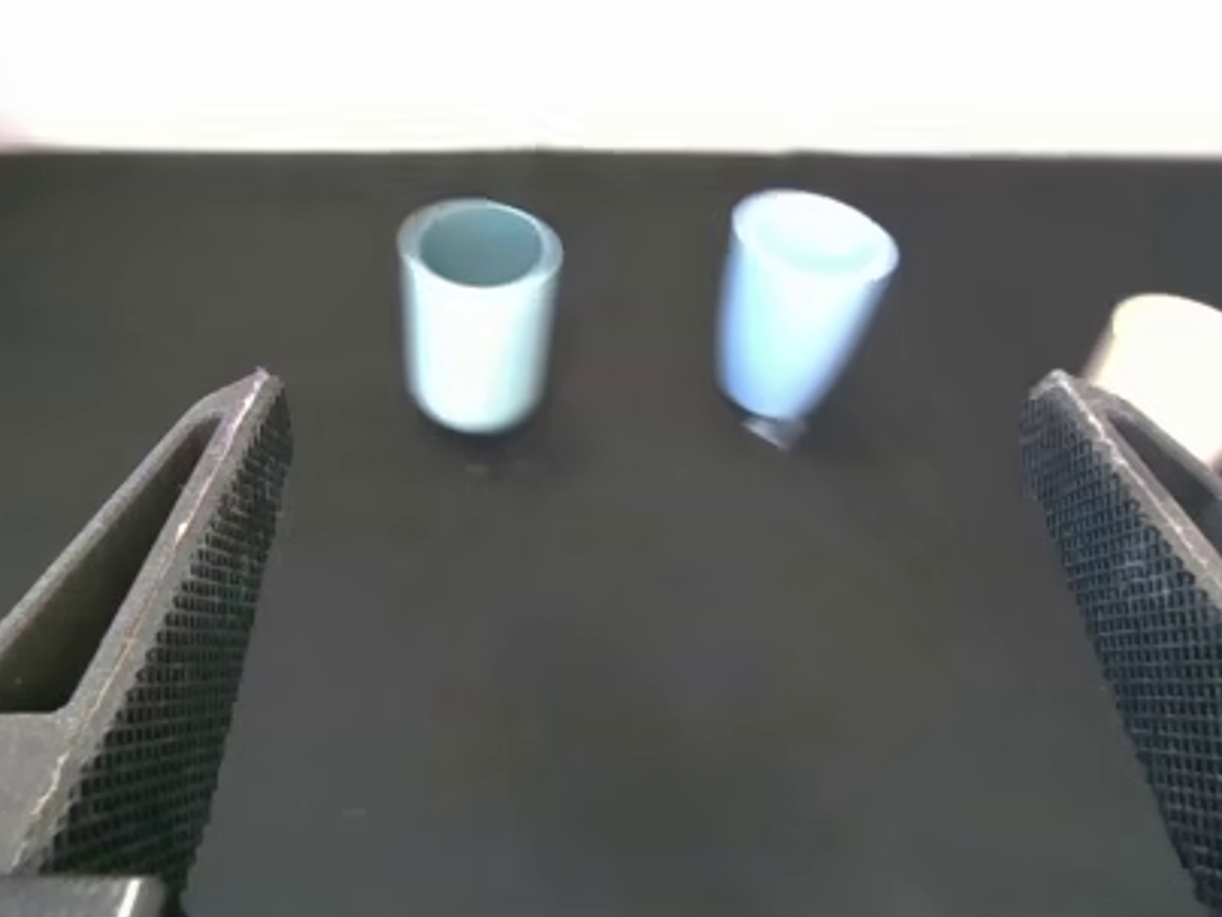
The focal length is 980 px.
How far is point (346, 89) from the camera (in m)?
0.675
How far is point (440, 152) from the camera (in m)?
0.703
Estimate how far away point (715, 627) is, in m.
0.446
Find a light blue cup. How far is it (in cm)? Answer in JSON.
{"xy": [815, 282], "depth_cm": 46.3}
